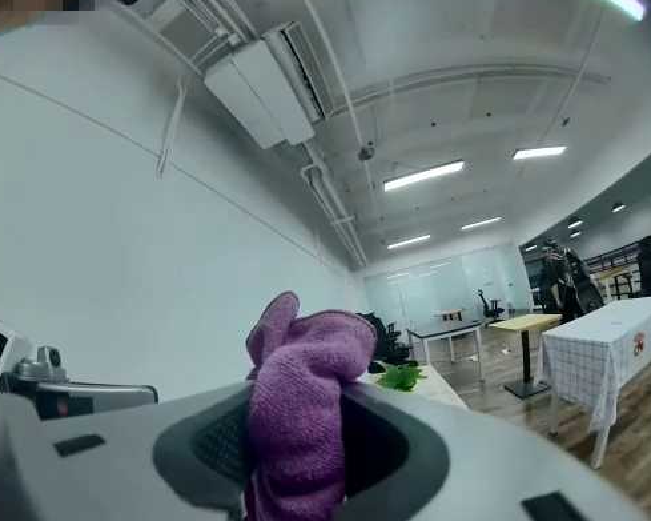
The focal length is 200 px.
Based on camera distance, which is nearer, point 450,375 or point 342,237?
point 450,375

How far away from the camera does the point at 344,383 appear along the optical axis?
3.48 inches

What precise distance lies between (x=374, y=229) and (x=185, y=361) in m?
5.746

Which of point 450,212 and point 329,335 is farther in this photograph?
point 450,212

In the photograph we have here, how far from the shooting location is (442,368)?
9.465 ft

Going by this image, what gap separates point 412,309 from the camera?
5.292 m

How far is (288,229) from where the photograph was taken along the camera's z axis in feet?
7.782

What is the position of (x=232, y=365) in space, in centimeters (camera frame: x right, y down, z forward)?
(-51.6, 58.6, 95.3)

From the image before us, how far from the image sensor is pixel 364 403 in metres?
0.073

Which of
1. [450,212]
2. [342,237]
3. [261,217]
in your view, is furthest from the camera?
[450,212]

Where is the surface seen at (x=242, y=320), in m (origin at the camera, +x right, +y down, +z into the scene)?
(-0.524, 0.379, 1.172)

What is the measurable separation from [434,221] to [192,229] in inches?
237.46

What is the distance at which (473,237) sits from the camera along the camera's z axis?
5.113 meters

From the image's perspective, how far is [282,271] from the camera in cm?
193.7

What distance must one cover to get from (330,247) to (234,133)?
9.588 feet

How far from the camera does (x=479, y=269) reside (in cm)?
491.6

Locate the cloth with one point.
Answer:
[300,413]

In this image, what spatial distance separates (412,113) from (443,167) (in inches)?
35.09
